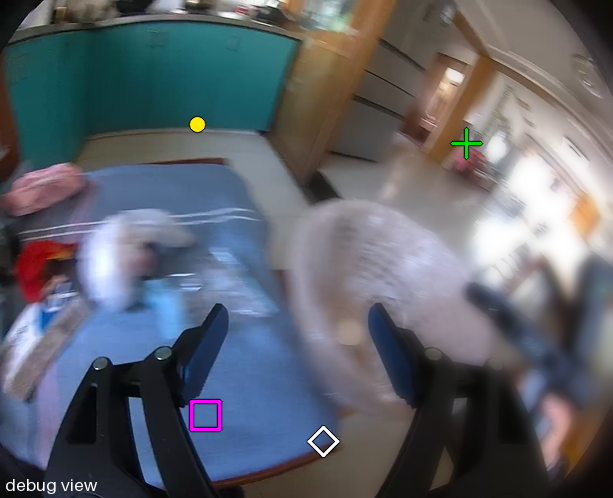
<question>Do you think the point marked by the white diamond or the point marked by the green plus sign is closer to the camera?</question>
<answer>The point marked by the white diamond.</answer>
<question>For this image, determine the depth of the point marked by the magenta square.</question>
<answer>Roughly 0.4ft.</answer>
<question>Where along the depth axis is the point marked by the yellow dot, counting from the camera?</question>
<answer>Roughly 4.2ft.</answer>
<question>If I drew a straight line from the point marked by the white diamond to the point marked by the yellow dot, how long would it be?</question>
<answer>Roughly 5.3ft.</answer>
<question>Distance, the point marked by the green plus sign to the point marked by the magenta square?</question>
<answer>Roughly 14.4ft.</answer>
